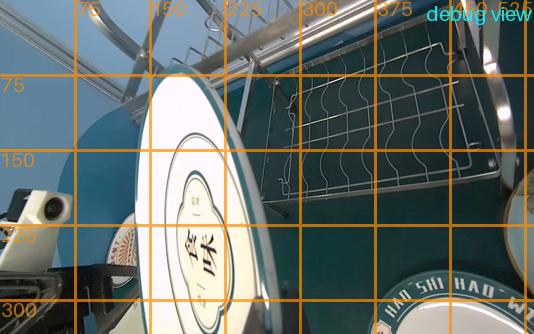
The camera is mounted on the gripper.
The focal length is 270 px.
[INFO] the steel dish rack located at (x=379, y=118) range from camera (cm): 46.5
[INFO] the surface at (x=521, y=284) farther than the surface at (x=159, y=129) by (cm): 11.3
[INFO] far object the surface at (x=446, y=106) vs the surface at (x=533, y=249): surface at (x=446, y=106)
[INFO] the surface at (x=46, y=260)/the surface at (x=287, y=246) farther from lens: surface at (x=287, y=246)
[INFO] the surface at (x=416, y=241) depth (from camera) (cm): 37.1
